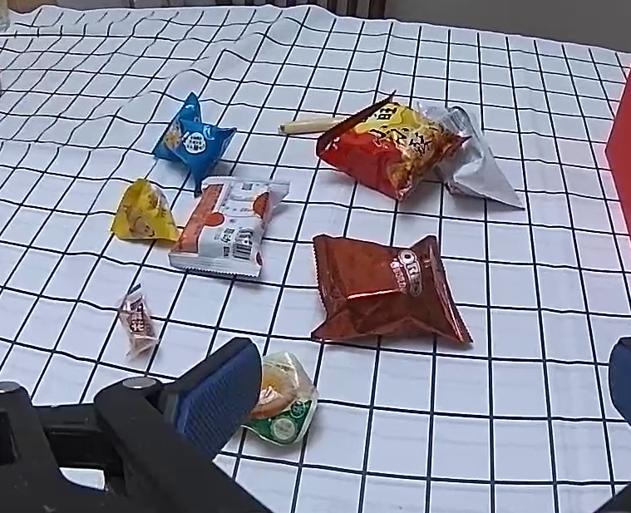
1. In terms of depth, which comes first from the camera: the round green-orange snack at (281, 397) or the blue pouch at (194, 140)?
Between the round green-orange snack at (281, 397) and the blue pouch at (194, 140), the one more in the foreground is the round green-orange snack.
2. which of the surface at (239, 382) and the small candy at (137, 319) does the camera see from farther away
Comparing the small candy at (137, 319) and the surface at (239, 382), the more distant object is the small candy at (137, 319).
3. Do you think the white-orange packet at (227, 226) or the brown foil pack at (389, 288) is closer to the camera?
For the white-orange packet at (227, 226) versus the brown foil pack at (389, 288), closer to the camera is the brown foil pack.
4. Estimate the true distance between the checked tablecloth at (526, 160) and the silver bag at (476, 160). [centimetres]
Straight-line distance, the checked tablecloth at (526, 160) to the silver bag at (476, 160): 8.7 centimeters.
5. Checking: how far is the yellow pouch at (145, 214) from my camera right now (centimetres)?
From the viewpoint of this photo, the yellow pouch at (145, 214) is 48.9 centimeters away.
